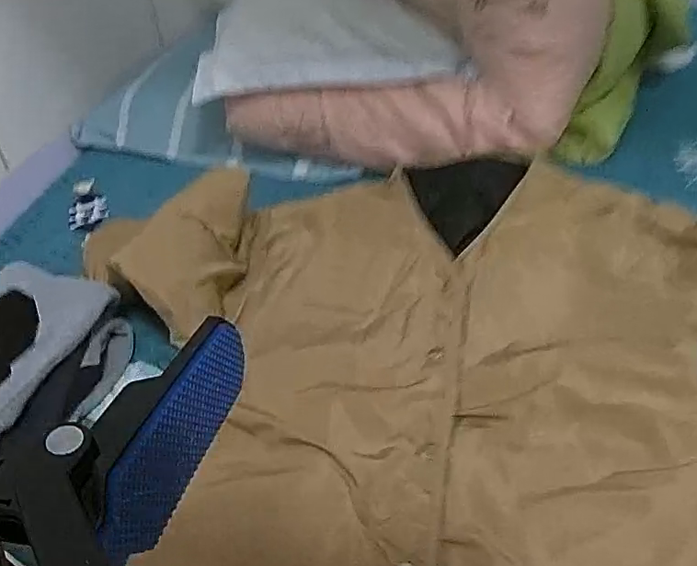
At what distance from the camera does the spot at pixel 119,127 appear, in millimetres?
The spot at pixel 119,127 sits about 793 mm away.

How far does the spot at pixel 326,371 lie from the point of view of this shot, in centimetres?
Roughly 45 cm.

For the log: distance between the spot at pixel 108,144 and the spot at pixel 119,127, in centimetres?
That's roughly 3 cm.

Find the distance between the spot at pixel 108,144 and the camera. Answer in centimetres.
Looks like 80 cm.

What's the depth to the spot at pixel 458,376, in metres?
It's 0.43 m away.

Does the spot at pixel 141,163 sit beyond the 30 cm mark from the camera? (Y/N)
Y

